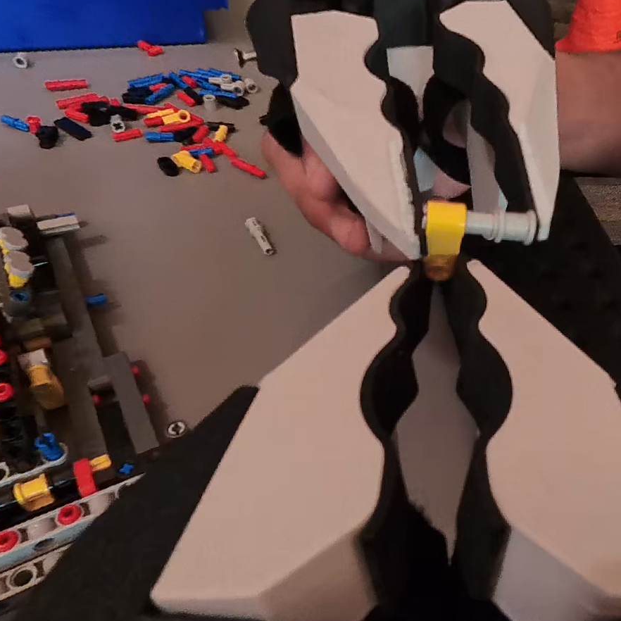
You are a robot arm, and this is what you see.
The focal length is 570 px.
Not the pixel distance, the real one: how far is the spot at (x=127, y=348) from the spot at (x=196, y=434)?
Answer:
The vector from the spot at (x=127, y=348) to the spot at (x=196, y=434) has a length of 18.4 cm.
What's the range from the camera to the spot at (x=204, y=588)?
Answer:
From the viewpoint of this photo, the spot at (x=204, y=588) is 6.8 cm away.
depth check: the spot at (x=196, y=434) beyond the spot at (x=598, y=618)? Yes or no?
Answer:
yes
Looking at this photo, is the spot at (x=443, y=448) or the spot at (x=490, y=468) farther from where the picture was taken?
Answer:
In terms of distance to the camera, between the spot at (x=443, y=448) and the spot at (x=490, y=468) the larger belongs to the spot at (x=443, y=448).
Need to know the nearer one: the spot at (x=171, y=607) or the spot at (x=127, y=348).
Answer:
In this photo, of the spot at (x=171, y=607) and the spot at (x=127, y=348), the one closer to the camera is the spot at (x=171, y=607).
